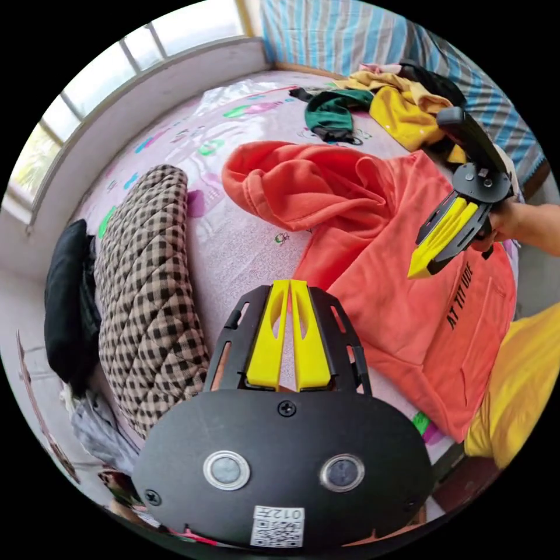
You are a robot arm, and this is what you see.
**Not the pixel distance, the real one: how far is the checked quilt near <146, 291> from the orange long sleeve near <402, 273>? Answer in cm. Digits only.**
37.7

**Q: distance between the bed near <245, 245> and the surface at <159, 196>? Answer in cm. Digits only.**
19.6

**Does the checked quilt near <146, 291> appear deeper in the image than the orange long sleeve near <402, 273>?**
Nope.

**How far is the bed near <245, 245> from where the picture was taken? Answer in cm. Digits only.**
27.8

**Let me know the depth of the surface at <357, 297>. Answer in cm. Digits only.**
20.6

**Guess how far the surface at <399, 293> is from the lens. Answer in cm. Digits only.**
20.8

